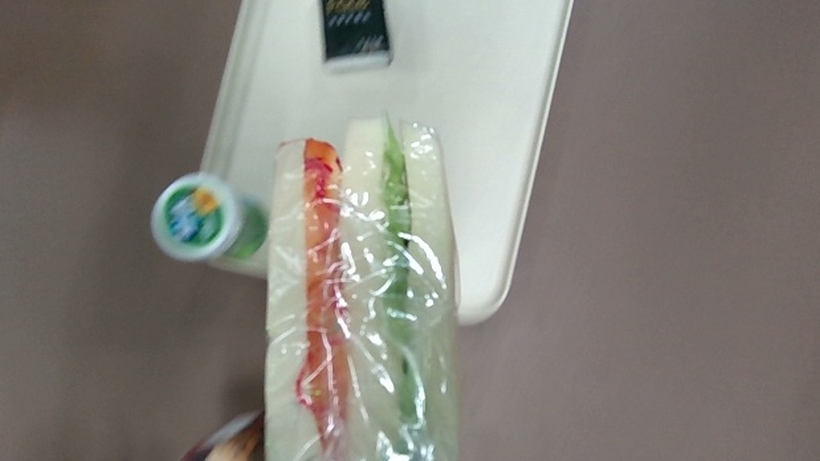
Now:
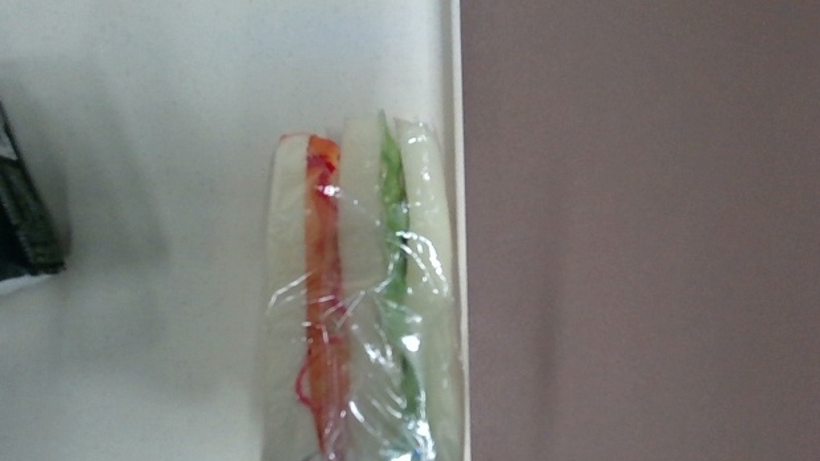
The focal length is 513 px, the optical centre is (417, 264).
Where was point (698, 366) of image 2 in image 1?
[664, 186]
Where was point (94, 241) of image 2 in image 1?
[401, 56]
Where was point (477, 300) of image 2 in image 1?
[555, 121]
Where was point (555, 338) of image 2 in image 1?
[589, 150]
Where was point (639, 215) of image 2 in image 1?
[647, 102]
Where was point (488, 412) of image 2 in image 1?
[547, 175]
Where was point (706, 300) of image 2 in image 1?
[675, 154]
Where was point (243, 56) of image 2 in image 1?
out of view
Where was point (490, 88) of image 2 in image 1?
[584, 28]
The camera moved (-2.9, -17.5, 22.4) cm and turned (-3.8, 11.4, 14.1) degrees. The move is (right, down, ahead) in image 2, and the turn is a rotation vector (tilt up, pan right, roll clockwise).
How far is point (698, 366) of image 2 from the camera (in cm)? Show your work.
In image 1: (664, 186)
Lens distortion: small
Without the rotation = (664, 186) rotated by (3.8, -11.4, -14.1) degrees = (523, 114)
Shift in y = 114 - 366 = -252 px
Pixels from centre = 114 - 264 = -150 px
Depth = (focal length × move down - pixels from centre × move ahead) / shift = (513 × (-17.5) - (-150) × 22.4) / (-252) = (-8977.5 - (-3360)) / (-252) = -5617.5 / (-252) = 22.3 cm
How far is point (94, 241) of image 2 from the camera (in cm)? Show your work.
In image 1: (401, 56)
Lens distortion: small
Without the rotation = (401, 56) rotated by (3.8, -11.4, -14.1) degrees = (237, 31)
Shift in y = 31 - 241 = -210 px
Pixels from centre = 31 - 264 = -233 px
Depth = (focal length × move down - pixels from centre × move ahead) / shift = (513 × (-17.5) - (-233) × 22.4) / (-210) = (-8977.5 - (-5219.2)) / (-210) = -3758.3 / (-210) = 17.9 cm
